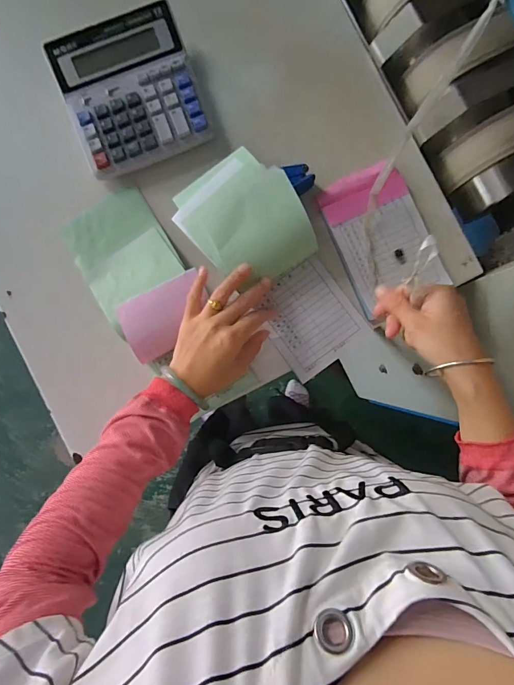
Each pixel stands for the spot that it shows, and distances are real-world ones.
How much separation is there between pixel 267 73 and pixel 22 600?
0.600m

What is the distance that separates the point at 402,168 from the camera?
0.472 m

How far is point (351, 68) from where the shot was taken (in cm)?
48.4

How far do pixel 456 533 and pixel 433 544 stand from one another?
0.049 ft

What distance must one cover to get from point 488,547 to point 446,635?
5.1 cm

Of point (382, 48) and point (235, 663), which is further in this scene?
point (382, 48)

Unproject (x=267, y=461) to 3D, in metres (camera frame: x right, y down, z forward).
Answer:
(0.009, 0.106, 0.330)

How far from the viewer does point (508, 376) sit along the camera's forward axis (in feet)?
1.654

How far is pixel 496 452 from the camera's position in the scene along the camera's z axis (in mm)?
333

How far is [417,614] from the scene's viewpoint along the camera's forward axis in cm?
17.3

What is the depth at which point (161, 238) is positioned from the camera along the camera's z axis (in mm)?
458

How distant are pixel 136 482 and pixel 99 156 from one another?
375 millimetres

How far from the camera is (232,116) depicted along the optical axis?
0.478m

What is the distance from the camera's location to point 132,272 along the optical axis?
0.448 metres

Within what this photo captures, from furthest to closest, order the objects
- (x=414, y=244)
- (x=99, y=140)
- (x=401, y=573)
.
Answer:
(x=99, y=140)
(x=414, y=244)
(x=401, y=573)

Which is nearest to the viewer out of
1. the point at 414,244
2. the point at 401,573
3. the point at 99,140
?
the point at 401,573

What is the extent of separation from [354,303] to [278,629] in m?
0.362

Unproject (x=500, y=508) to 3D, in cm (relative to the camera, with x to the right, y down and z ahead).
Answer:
(16.6, 11.4, 25.8)

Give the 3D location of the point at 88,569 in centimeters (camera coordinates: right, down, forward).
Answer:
(-14.6, 19.6, 31.7)

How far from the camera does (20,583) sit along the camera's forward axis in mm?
278

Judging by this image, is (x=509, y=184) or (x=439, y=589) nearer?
(x=439, y=589)

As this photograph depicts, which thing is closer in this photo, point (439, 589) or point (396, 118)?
point (439, 589)

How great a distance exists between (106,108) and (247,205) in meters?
0.209
